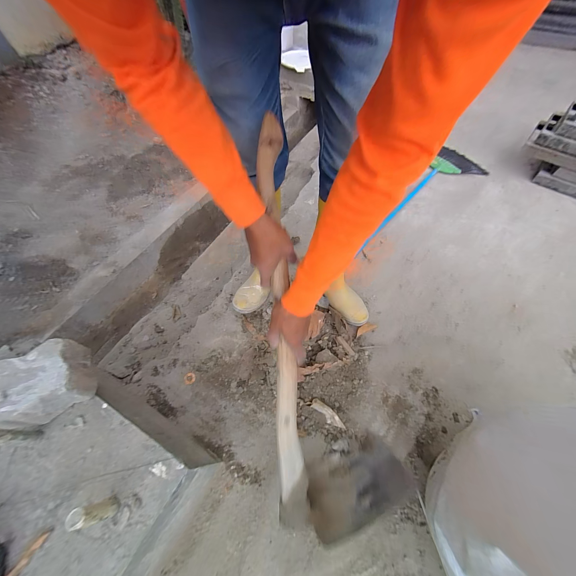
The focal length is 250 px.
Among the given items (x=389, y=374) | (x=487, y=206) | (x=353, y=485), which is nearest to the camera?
(x=353, y=485)

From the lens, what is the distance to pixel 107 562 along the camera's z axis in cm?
35.8

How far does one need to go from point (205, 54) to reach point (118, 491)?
74.7cm

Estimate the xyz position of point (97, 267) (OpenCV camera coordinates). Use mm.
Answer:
(-808, -87, 1055)

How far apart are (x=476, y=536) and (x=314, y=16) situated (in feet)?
2.45

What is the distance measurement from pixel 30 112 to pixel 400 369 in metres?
2.43

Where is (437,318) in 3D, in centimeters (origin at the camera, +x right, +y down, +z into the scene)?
(47.8, 9.7, 79.4)

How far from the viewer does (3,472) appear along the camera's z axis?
42.0cm

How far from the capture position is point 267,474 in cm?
60.3

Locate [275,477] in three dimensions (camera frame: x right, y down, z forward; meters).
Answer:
(-0.030, 0.459, 0.600)

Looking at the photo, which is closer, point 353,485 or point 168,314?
point 353,485

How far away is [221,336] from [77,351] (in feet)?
1.21

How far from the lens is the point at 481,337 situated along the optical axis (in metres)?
0.76

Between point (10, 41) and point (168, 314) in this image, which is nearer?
point (168, 314)

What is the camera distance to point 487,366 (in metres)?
0.72

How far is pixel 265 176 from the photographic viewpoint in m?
0.45

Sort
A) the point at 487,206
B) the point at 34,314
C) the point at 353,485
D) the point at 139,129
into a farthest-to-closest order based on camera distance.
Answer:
the point at 139,129 > the point at 487,206 > the point at 34,314 > the point at 353,485

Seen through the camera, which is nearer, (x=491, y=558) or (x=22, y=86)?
(x=491, y=558)

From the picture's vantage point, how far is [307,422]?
654 millimetres

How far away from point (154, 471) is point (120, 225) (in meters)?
1.14

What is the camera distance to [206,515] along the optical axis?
561 mm

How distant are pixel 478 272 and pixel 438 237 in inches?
7.48

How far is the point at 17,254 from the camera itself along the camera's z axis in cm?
105.5
